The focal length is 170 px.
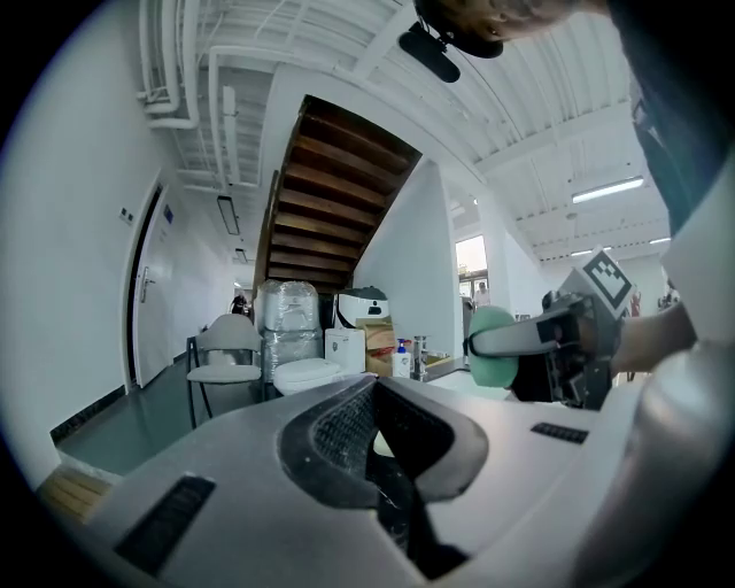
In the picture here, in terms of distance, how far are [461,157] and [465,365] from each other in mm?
1958

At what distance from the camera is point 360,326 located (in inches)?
58.39

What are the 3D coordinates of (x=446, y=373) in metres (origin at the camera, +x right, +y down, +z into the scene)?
(0.345, 0.371, 0.717)

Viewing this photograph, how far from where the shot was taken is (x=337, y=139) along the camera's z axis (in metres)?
1.294

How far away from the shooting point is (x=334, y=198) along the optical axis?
1796mm

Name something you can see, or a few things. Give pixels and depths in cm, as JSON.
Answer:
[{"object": "held soap", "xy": [494, 371], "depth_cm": 14.8}]

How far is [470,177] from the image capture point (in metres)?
1.618

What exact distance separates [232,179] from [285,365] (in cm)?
220.2

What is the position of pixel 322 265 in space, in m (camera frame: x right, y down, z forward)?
(-0.695, -0.392, 2.411)

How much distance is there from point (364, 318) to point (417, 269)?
0.720 metres

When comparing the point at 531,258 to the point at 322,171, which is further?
the point at 531,258

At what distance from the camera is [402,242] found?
74.86 inches

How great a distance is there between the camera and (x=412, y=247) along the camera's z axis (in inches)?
69.83

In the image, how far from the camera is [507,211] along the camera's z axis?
2.512 meters

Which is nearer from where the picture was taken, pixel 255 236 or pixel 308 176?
pixel 308 176

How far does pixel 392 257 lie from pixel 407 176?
95.7 cm

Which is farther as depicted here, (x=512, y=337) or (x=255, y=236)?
(x=255, y=236)

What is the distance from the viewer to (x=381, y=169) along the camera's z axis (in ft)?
5.450
